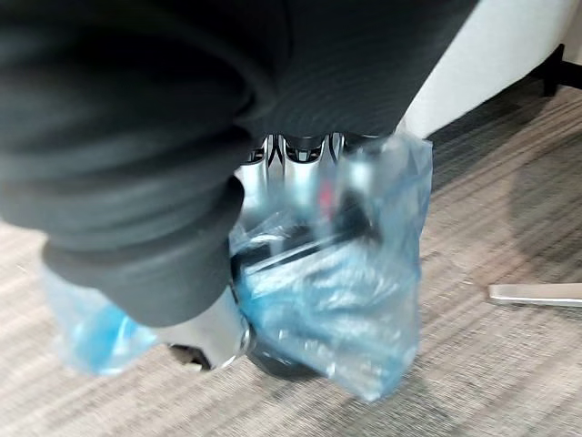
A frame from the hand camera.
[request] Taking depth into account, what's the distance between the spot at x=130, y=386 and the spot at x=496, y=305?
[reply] 18.8 in
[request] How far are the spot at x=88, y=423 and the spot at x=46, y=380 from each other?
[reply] 4.3 in
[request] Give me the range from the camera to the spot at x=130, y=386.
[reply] 14.0 in
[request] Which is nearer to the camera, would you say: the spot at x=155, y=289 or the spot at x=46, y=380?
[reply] The spot at x=155, y=289
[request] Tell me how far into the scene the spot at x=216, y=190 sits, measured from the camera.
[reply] 2.6 in
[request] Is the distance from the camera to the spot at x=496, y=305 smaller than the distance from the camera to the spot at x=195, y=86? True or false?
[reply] False
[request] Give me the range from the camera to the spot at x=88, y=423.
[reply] 13.2 in
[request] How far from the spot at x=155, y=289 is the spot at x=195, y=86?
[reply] 2.1 in
